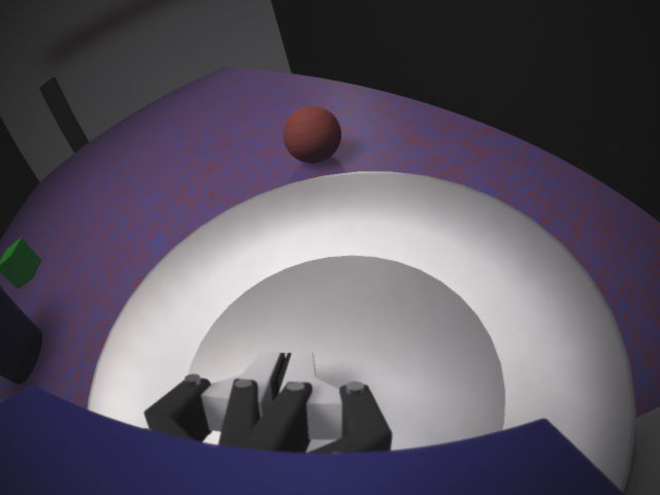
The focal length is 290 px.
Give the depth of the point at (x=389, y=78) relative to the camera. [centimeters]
66.1 cm
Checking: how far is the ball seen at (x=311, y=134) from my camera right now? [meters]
0.198 m
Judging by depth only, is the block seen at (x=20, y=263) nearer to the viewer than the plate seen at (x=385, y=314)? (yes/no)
no
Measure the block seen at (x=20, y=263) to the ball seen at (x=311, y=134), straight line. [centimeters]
38.0 cm
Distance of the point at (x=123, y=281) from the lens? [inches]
7.2 in
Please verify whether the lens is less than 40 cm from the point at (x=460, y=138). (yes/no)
yes
